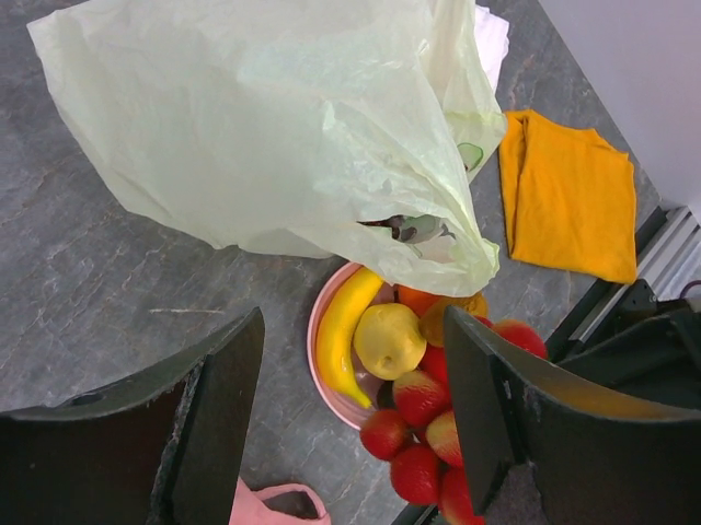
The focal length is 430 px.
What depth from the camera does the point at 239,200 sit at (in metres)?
0.27

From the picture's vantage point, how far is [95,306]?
0.39m

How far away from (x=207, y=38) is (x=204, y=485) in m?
0.23

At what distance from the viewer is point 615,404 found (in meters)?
0.07

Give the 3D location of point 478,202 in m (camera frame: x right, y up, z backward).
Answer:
(0.165, 0.083, -0.582)

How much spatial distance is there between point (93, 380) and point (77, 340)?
38 millimetres

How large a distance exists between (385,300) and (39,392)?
1.087 ft

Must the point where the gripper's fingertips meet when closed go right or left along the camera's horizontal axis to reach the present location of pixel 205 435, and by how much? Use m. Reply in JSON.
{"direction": "left", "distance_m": 0.031}

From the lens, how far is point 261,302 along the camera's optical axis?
0.45 m

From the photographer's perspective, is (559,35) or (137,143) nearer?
(137,143)

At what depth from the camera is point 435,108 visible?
236mm

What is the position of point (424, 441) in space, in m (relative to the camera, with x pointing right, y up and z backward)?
(0.047, -0.123, -0.296)

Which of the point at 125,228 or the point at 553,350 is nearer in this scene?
the point at 125,228

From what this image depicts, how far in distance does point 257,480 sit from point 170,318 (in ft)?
0.59

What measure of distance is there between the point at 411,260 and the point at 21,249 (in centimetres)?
34.3

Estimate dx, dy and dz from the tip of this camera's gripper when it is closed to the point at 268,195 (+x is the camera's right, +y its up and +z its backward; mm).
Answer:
(-48, 58, -94)

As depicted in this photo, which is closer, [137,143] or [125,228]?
[137,143]

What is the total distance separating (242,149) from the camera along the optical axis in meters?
0.24

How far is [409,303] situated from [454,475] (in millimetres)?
214

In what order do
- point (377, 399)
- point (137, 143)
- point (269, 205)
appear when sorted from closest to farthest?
point (269, 205) < point (137, 143) < point (377, 399)

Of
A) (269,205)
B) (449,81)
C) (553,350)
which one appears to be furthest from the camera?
(553,350)

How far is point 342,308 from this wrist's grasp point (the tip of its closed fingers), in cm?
29.5

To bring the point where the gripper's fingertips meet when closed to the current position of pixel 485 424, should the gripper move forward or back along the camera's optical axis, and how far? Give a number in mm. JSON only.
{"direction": "back", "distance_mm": 49}

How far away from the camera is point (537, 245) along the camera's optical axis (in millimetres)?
595

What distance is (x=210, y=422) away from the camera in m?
0.10

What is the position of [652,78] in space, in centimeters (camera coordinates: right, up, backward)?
(47.4, 29.8, -68.1)

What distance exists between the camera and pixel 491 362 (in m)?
0.10
